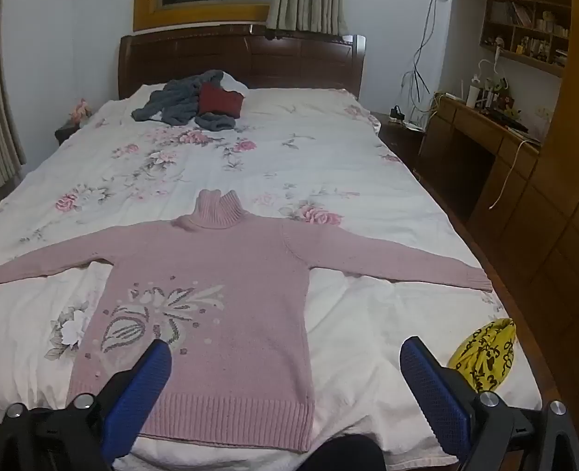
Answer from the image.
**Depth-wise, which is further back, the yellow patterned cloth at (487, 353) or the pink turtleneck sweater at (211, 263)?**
the pink turtleneck sweater

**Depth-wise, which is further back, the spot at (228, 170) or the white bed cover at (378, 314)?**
the spot at (228, 170)

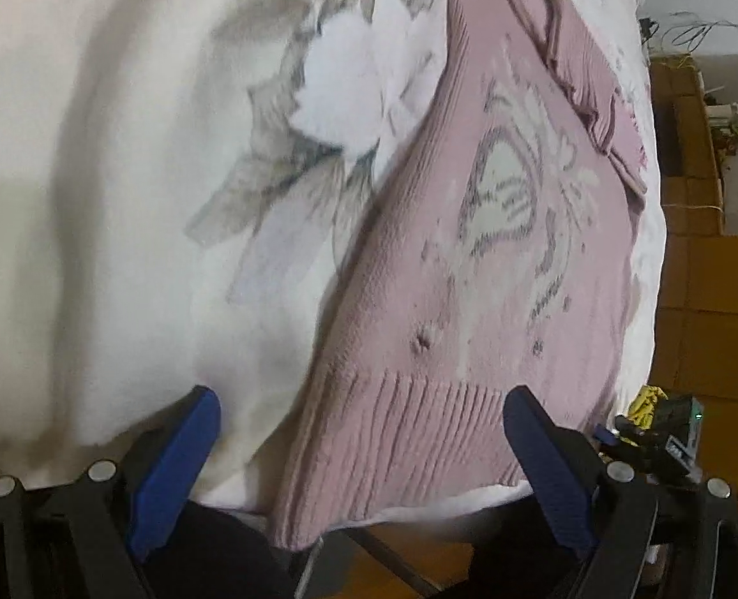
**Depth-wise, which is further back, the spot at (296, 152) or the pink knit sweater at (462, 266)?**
the pink knit sweater at (462, 266)

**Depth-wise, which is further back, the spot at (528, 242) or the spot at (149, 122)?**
the spot at (528, 242)

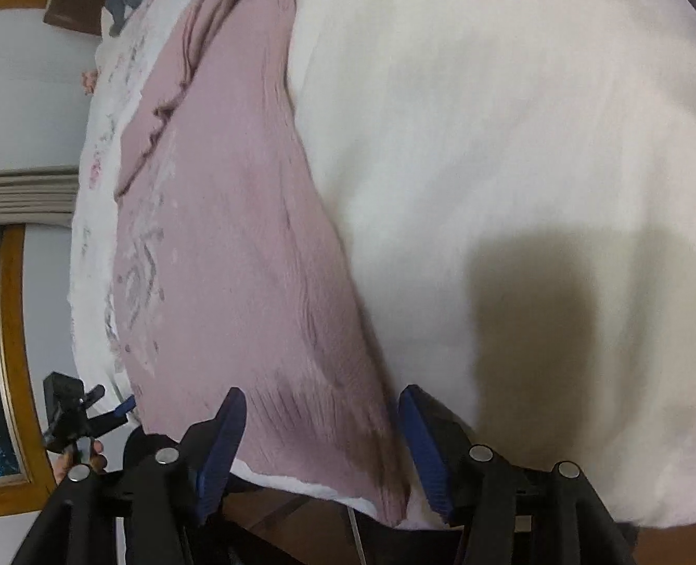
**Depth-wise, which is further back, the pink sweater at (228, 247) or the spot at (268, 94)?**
the pink sweater at (228, 247)

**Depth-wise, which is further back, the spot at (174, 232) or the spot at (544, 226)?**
the spot at (174, 232)

